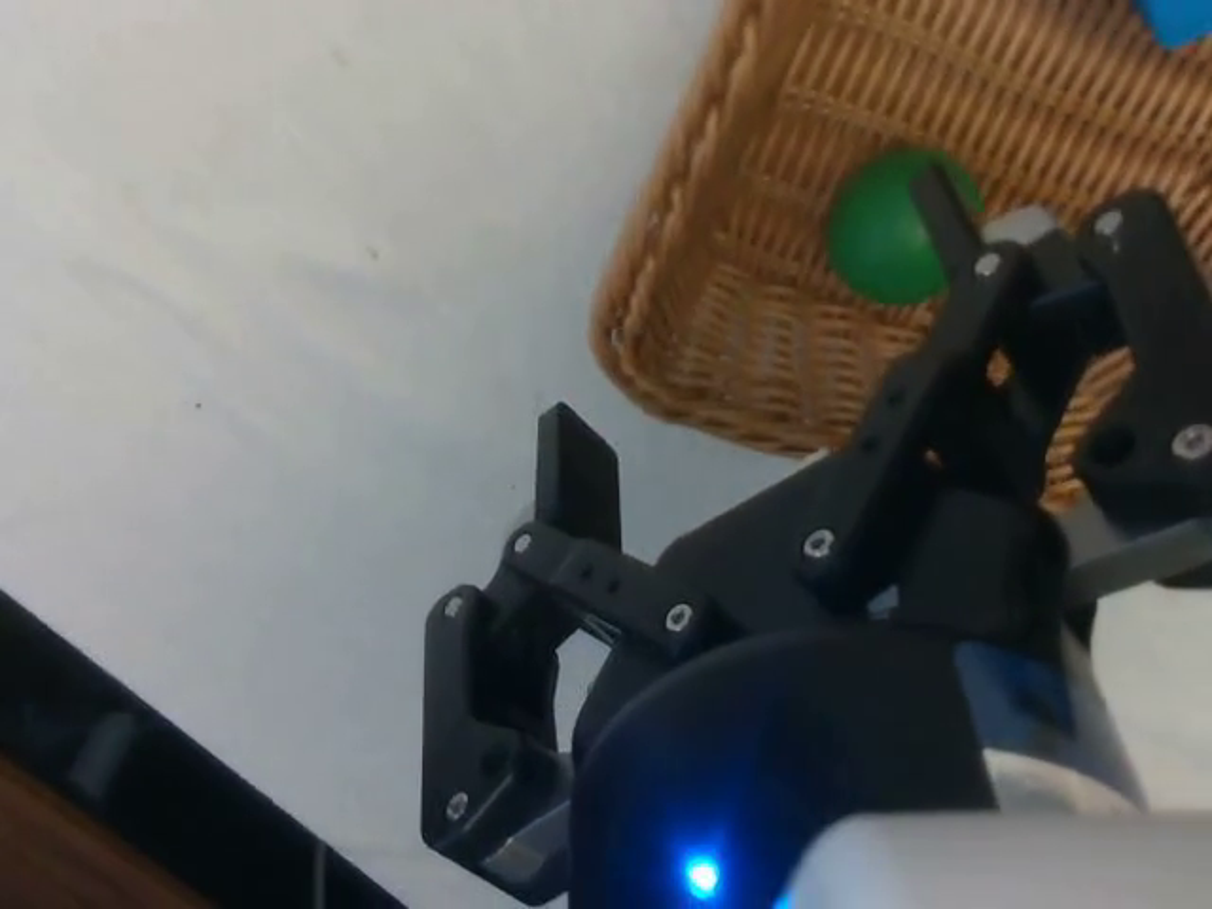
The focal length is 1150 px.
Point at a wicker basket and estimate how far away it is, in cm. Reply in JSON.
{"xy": [726, 326], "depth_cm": 36.7}
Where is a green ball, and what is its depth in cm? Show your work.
Pixel: (881, 254)
Opposite edges: (865, 296), (934, 149)
Apparent size = sqrt((934 - 865)^2 + (296 - 149)^2) = 162 px
Real size: about 4.6 cm
Distance = focal length * real size / apparent size = 1150 * 4.6 / 162 = 32.7 cm
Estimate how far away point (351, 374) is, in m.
0.446
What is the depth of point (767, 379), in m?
0.364
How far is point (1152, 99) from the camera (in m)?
0.326
